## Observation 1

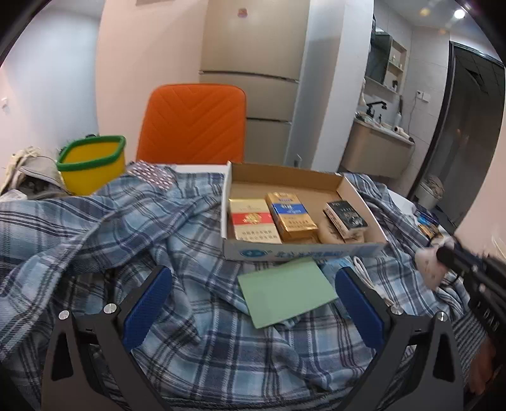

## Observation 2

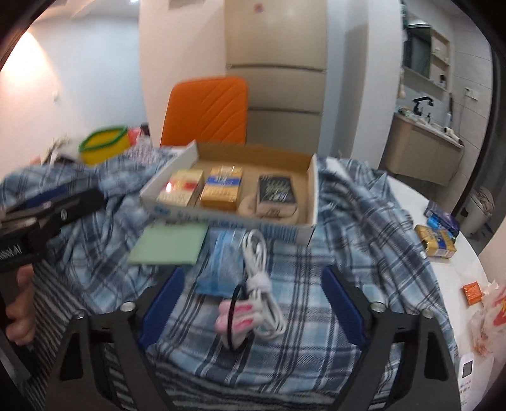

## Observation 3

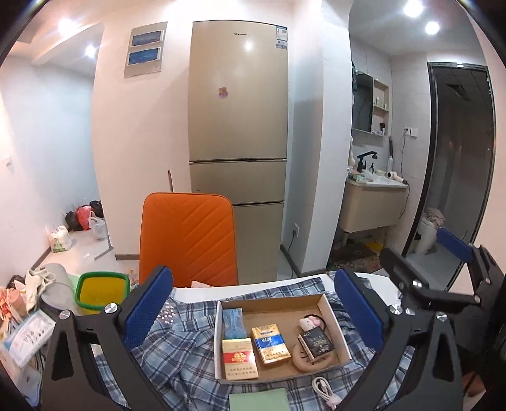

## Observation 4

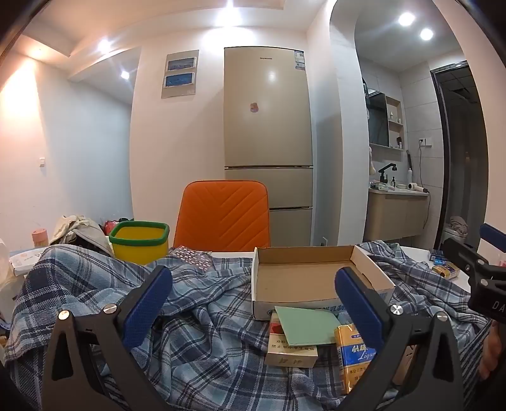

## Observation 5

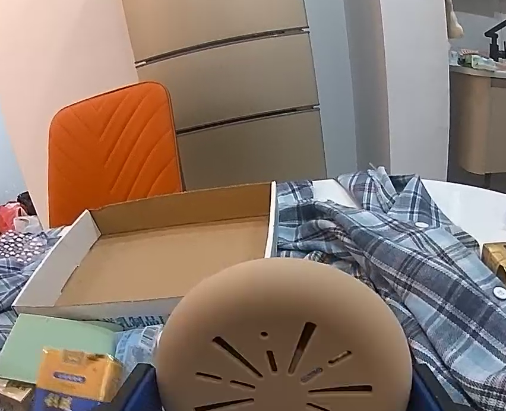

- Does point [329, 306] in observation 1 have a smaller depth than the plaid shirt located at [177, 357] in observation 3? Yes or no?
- yes
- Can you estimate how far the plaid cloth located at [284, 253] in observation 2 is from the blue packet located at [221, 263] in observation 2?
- 0.076 meters
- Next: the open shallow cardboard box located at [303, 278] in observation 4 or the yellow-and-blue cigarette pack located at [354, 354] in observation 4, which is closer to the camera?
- the yellow-and-blue cigarette pack
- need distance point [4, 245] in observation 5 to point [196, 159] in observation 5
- 0.739 meters
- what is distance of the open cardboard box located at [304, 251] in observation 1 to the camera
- 0.225 meters
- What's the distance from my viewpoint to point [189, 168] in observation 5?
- 1.142 meters
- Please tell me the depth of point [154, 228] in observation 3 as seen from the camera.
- 0.631 meters
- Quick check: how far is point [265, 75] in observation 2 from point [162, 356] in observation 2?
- 1.066 meters
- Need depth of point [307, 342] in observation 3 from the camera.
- 0.287 meters
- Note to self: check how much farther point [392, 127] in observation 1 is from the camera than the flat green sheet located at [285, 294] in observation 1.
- 1.263 meters
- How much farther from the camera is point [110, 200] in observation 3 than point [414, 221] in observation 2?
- 1.083 meters
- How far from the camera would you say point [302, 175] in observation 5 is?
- 1.159 meters
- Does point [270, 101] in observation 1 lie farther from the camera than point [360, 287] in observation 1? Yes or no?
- yes
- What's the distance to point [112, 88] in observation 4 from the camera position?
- 2.045 meters
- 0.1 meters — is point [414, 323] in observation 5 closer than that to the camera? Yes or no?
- no
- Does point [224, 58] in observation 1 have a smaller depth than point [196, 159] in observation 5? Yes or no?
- yes
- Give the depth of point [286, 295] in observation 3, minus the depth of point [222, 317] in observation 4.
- 0.218 meters
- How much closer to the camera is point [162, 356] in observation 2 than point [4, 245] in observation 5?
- 0.321 meters
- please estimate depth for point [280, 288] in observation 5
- 0.092 meters
